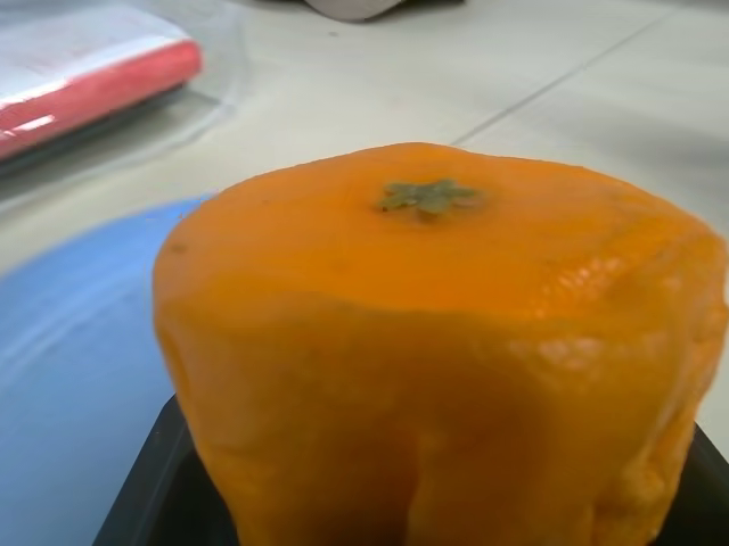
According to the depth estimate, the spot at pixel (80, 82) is 0.22 m from the camera.
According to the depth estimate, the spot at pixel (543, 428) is 0.05 m from the camera.
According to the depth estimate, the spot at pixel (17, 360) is 0.14 m from the camera.
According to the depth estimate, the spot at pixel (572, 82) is 0.31 m from the camera.
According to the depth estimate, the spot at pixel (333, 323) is 0.06 m from the camera.
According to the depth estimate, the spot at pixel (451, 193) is 0.07 m from the camera.
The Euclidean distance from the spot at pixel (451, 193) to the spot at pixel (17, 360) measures 0.15 m.
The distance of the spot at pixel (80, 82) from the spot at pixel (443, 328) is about 0.25 m.
